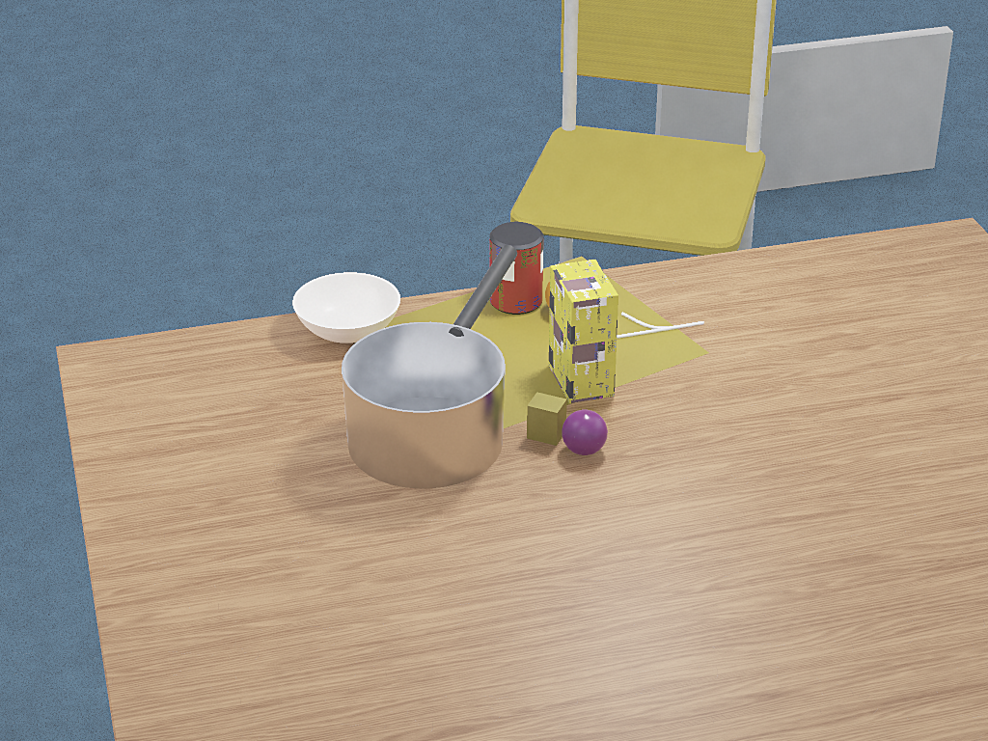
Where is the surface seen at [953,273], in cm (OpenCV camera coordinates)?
(65.8, -13.9, 277.9)

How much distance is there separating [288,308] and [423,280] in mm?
317

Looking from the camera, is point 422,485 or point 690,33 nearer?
point 422,485

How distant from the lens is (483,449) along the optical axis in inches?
93.10

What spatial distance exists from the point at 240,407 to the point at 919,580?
0.881m

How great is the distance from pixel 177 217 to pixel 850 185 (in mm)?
1635

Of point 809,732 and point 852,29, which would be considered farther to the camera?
point 852,29

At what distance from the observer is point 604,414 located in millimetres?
2488

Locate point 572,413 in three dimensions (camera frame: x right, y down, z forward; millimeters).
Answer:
(97, 53, 2402)

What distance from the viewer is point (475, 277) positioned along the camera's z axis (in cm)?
439.4

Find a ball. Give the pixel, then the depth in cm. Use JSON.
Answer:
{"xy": [585, 432], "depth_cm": 237.7}

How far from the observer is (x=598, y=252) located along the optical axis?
4487 millimetres

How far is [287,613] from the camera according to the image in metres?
2.167

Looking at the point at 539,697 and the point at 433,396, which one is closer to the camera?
the point at 539,697

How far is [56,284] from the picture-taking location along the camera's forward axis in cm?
437.2

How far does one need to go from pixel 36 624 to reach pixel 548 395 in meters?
1.373

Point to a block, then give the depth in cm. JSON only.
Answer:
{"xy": [546, 418], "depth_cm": 241.4}

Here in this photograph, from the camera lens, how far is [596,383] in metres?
2.501

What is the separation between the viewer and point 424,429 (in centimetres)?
230.6
